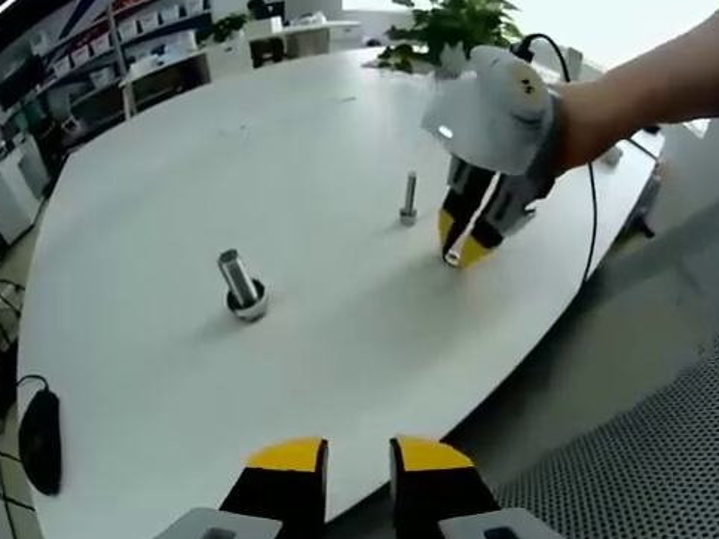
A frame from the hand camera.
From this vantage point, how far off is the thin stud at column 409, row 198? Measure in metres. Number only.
0.327

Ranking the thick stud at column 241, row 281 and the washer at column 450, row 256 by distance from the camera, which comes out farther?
washer

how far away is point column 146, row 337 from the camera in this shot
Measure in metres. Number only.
0.251

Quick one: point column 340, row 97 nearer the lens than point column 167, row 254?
no

